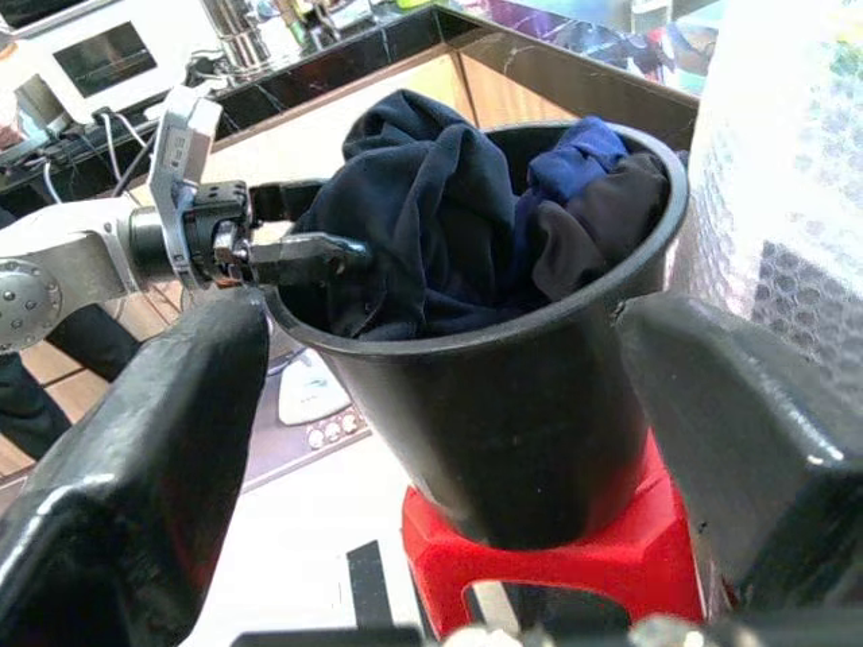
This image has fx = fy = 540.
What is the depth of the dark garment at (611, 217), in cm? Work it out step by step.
Real size ≈ 8.7 cm
Edges: (536, 259), (667, 187)
Size in pixels = √((667 − 536)² + (259 − 187)²) = 149 px
Distance from the camera = focal length × real size / size in pixels = 540 × 8.7 / 149 = 31.5 cm
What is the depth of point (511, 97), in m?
1.001
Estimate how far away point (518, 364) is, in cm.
28.9
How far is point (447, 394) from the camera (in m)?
0.305
